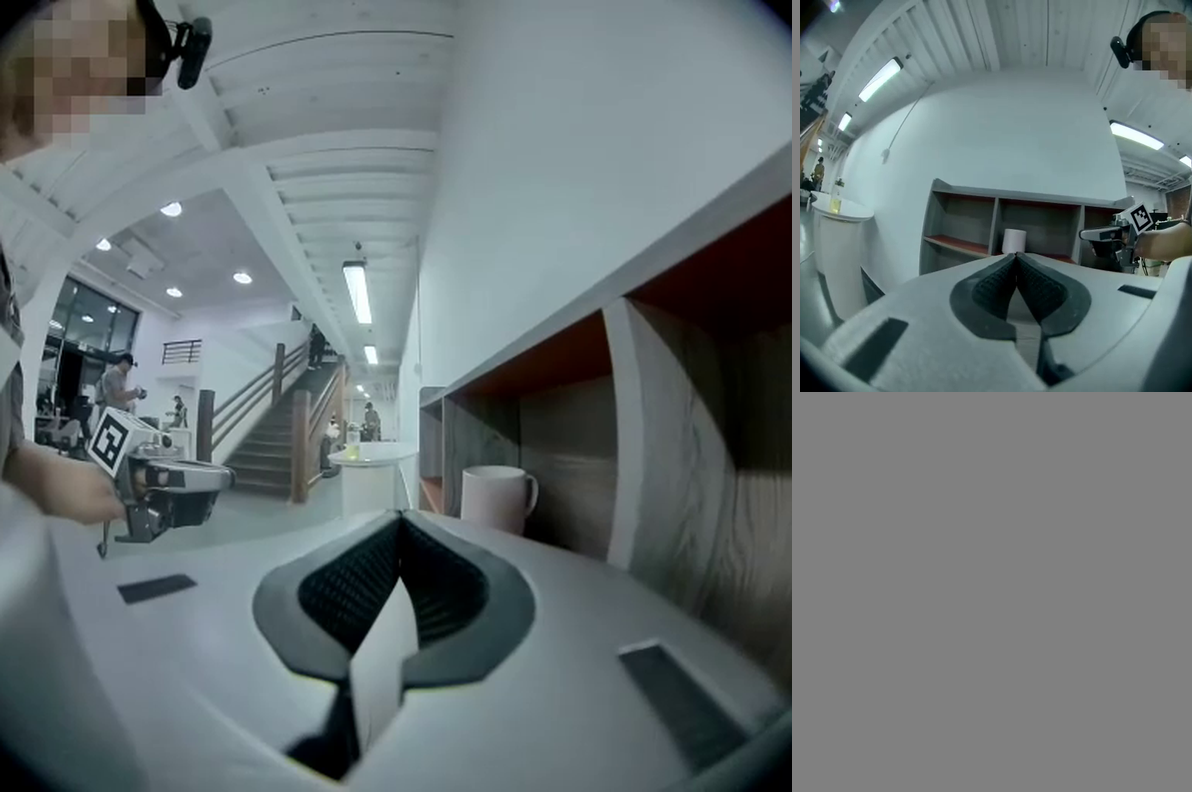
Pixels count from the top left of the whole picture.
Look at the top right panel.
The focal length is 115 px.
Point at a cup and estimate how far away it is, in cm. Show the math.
Location: (1013, 240)
Edge pixels: (1003, 241), (1025, 242)
Size in the image = sqrt((1025 - 1003)^2 + (242 - 241)^2) = 22 px
Physical size: about 7.9 cm
Distance from the camera = focal length * physical size / size in the image = 115 * 7.9 / 22 = 41.3 cm
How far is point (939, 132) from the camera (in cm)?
75.3
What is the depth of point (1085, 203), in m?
0.371
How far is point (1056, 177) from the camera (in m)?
0.555
